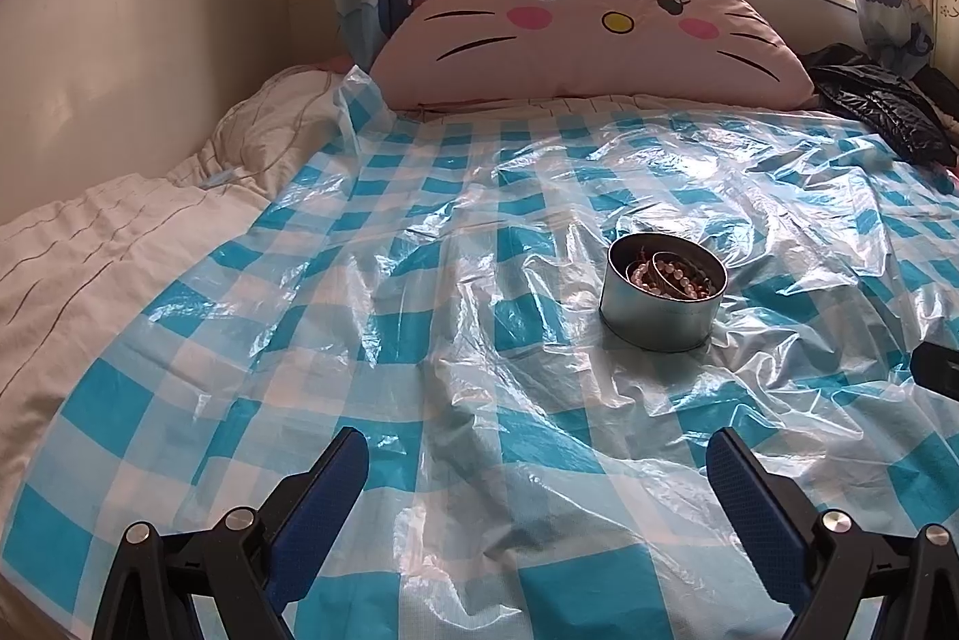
Query: Quick check: how far is the round metal tin at (x=664, y=306) from the blue-and-white checked plastic sheet at (x=469, y=361), in cm?
Result: 13.9 cm
Query: Would the round metal tin at (x=664, y=306) make it through a 4 cm-wide passage? (yes/no)
Result: no
Query: Depth-wise, which is further back, the blue-and-white checked plastic sheet at (x=469, y=361) or the pink cat-face cushion at (x=593, y=27)?
Result: the pink cat-face cushion
Query: What's the range from the camera to the round metal tin at (x=664, y=306), in cm?
Result: 28.0 cm
